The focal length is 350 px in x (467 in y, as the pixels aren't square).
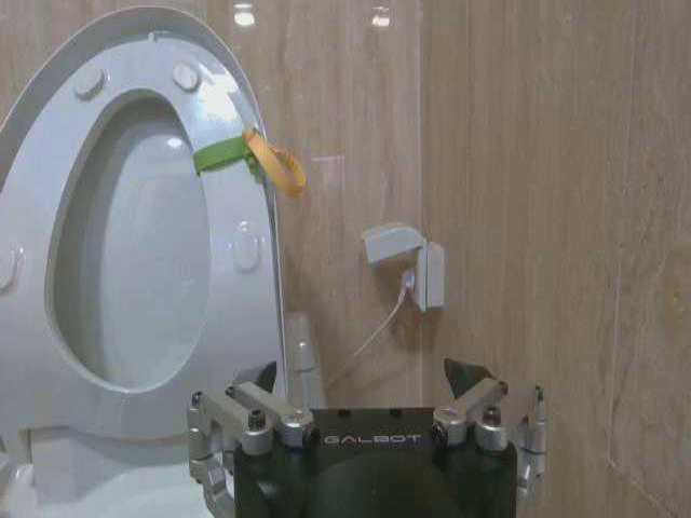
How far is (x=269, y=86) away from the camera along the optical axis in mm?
793

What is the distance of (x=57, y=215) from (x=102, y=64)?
17.4 cm

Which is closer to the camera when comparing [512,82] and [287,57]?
[512,82]

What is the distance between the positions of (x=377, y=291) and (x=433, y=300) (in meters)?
0.179

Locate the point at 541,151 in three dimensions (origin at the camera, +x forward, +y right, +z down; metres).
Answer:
(0.410, 0.223, -0.102)

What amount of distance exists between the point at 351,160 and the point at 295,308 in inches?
11.63

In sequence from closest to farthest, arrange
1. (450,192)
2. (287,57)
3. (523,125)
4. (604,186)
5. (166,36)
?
(604,186), (523,125), (166,36), (450,192), (287,57)

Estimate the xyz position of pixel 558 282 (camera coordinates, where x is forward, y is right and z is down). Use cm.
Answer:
(38.5, 22.8, 1.2)

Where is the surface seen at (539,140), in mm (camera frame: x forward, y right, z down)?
(412, 221, -112)

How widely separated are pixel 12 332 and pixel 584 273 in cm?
64.9

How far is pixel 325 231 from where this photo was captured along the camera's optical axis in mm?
837

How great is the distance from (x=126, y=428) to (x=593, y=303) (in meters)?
0.534

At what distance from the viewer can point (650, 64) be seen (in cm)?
27.7

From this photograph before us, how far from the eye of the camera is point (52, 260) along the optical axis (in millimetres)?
449

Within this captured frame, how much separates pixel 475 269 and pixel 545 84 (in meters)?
0.241

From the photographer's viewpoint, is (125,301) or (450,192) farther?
(450,192)

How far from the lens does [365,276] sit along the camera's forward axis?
0.853 m

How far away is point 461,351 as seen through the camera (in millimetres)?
637

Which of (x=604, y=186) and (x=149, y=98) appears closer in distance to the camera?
(x=604, y=186)

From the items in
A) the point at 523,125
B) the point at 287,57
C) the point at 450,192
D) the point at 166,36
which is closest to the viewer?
the point at 523,125

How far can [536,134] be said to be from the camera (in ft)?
1.373

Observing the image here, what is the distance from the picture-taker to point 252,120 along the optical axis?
0.482 meters

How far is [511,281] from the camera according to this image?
476 mm
